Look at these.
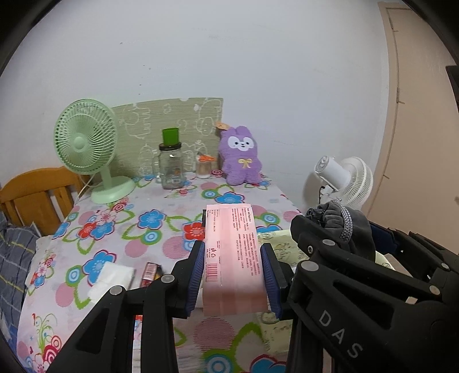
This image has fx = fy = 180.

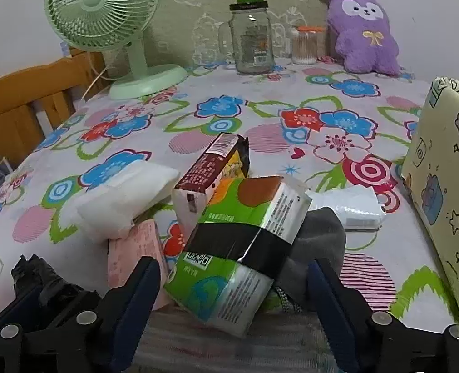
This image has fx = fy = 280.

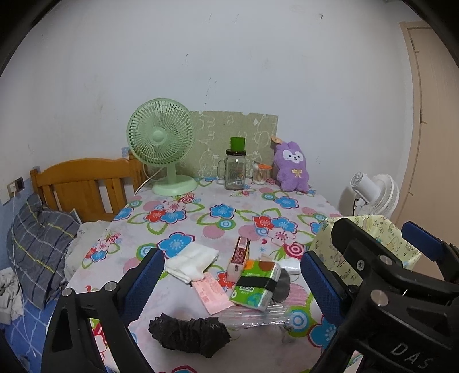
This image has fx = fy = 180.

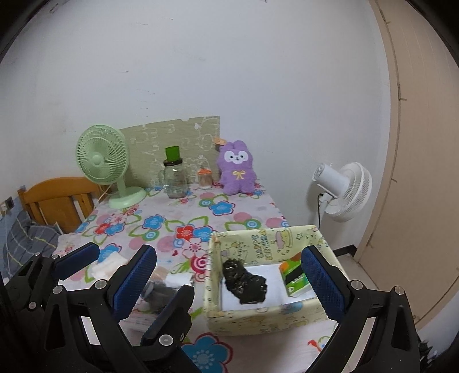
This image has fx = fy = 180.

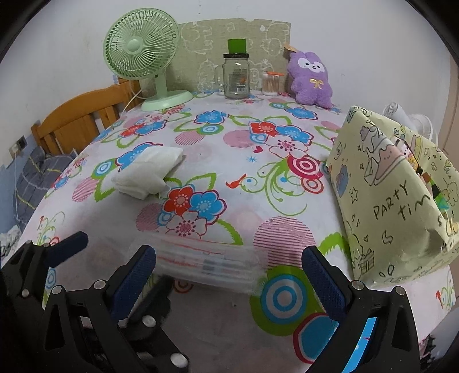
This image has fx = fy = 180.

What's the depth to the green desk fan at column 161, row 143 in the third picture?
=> 46.4 centimeters
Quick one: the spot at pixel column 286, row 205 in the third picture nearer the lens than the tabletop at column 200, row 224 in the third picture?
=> no
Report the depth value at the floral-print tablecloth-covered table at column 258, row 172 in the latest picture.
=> 21.5 centimeters
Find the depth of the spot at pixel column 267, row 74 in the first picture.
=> 54.5 centimeters
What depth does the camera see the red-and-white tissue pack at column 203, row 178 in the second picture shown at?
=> 16.7 centimeters
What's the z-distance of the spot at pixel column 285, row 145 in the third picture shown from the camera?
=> 69.1 centimeters
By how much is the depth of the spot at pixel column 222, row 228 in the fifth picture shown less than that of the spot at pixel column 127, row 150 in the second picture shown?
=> 16.3 centimeters
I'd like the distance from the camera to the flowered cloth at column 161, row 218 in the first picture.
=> 41.1 centimeters
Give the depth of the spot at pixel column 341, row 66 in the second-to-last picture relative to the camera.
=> 57.3 centimeters
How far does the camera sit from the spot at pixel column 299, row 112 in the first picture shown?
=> 65.6 centimeters
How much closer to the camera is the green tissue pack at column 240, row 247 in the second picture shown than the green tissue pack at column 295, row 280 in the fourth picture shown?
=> 14.8 centimeters
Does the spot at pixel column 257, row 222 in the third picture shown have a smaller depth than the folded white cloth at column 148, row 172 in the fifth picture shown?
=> no
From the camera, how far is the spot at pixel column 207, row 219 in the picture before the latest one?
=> 51.4 centimeters
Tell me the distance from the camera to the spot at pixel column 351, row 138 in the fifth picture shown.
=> 13.6 centimeters
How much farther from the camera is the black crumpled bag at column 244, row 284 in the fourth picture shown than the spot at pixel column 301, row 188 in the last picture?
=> 7.2 centimeters
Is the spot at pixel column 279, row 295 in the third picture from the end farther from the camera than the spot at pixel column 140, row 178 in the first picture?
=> no
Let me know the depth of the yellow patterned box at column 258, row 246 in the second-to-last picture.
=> 30.8 centimeters
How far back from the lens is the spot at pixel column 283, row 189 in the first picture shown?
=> 83.9 centimeters
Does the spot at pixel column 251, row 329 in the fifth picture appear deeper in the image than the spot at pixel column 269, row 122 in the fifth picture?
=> no
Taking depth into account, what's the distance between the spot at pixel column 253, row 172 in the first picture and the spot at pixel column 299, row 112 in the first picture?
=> 37.2 centimeters
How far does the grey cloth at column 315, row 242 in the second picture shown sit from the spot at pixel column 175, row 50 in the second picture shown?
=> 61.9 centimeters
